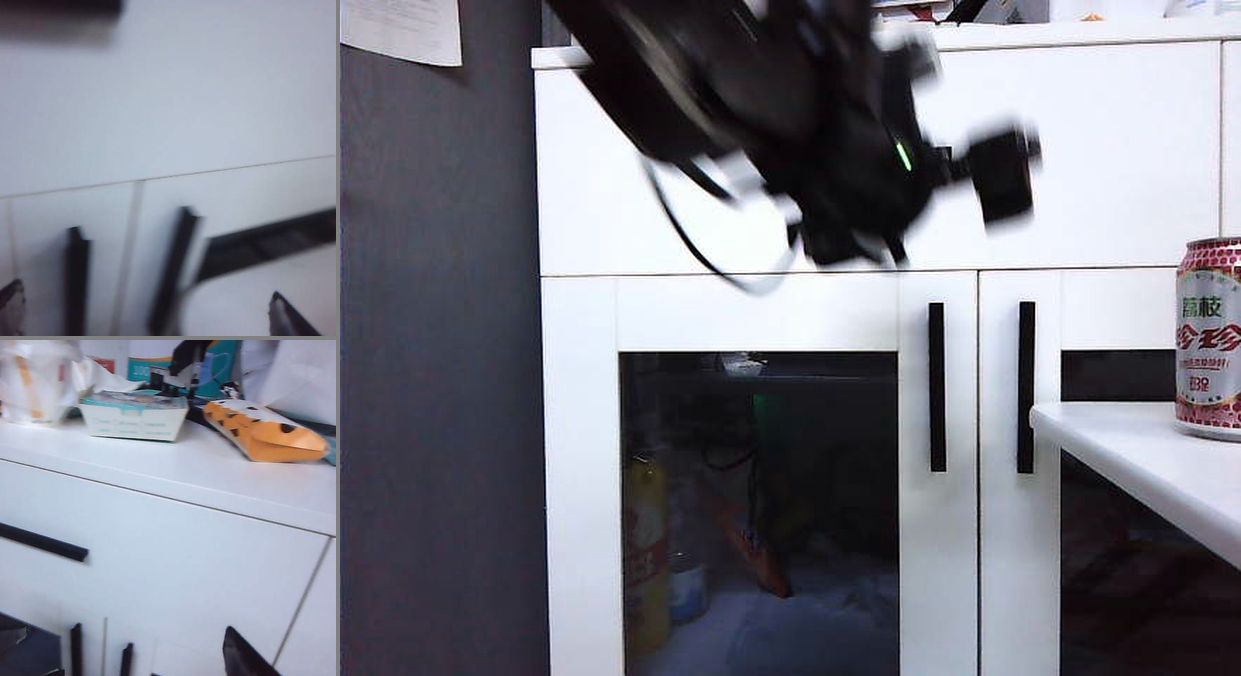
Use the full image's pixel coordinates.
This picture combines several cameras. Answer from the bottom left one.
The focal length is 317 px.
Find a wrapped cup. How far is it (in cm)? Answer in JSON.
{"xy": [34, 382], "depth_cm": 38.7}
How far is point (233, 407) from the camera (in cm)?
38.8
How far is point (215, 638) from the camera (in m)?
0.353
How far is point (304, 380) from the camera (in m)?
0.408
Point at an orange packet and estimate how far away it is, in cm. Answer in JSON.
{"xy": [264, 431], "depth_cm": 32.3}
